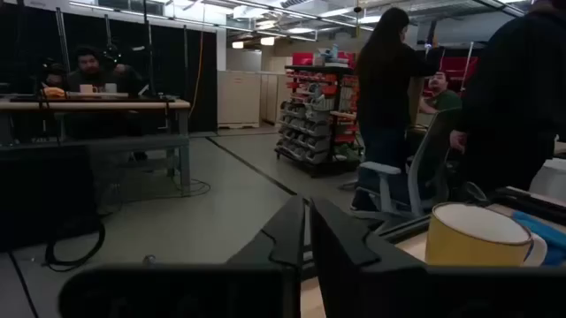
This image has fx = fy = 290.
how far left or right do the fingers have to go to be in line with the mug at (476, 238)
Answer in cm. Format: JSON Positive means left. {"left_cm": -18}
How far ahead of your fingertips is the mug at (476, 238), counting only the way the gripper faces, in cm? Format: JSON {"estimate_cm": 14}
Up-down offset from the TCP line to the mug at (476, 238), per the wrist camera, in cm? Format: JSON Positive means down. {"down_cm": 11}
